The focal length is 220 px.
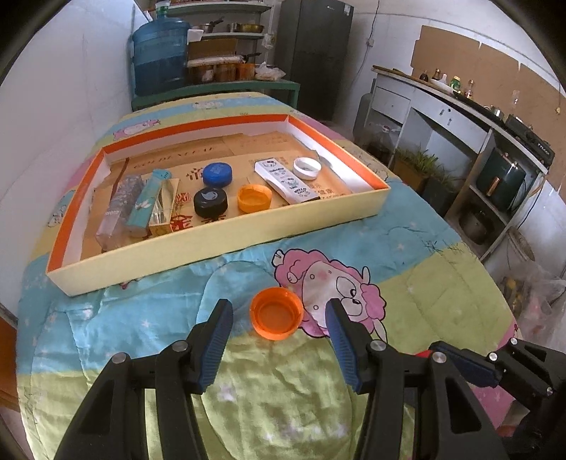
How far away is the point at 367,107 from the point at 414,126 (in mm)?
511

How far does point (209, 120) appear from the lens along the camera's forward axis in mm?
265

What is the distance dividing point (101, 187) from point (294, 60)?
2011 millimetres

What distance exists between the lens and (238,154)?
24.7cm

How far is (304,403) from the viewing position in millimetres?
94

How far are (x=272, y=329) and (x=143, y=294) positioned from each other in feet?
0.292

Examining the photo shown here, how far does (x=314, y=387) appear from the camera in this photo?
0.329 feet

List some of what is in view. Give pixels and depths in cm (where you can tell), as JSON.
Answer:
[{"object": "cartoon-printed quilt", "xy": [424, 265], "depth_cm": 16.8}, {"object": "large blue water jug", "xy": [159, 57]}, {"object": "long white worktop", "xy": [442, 105], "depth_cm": 69.5}, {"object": "green bench", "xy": [219, 90], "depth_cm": 76.1}, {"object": "tall dark refrigerator", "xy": [313, 53]}]

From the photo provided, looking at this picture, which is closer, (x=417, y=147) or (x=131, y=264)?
(x=131, y=264)

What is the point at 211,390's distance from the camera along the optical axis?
0.094m

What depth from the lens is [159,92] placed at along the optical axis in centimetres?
65.8

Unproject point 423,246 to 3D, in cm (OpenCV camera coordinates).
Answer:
(14.4, -0.1, 18.5)

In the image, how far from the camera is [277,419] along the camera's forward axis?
87 mm

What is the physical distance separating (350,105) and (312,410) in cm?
245.4

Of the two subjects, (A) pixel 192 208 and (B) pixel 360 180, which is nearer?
(A) pixel 192 208

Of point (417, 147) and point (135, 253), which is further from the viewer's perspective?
point (417, 147)

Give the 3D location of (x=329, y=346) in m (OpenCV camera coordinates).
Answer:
(0.029, 0.059, 0.118)
